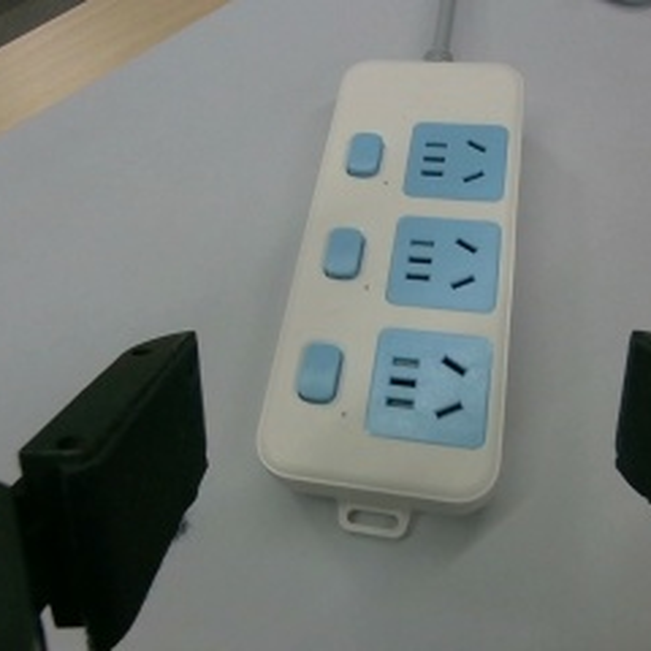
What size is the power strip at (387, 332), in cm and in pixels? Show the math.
Actual size ≈ 17.3 cm
Edges: (373, 532), (406, 64)
Apparent size = √((406 - 373)² + (532 - 64)²) = 469 px
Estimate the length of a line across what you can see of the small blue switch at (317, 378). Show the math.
Actual size ≈ 1.8 cm
Edges: (314, 403), (323, 344)
Apparent size = √((323 - 314)² + (403 - 344)²) = 60 px
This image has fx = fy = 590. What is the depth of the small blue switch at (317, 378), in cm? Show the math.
Depth = focal length · actual size / apparent size = 590 · 1.8 / 60 = 17.7 cm
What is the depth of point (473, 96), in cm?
22.0
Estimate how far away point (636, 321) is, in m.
0.208
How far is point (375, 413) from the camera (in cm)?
17.1
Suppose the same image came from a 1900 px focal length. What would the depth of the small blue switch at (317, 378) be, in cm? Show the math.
Depth = focal length · actual size / apparent size = 1900 · 1.8 / 60 = 57.0 cm
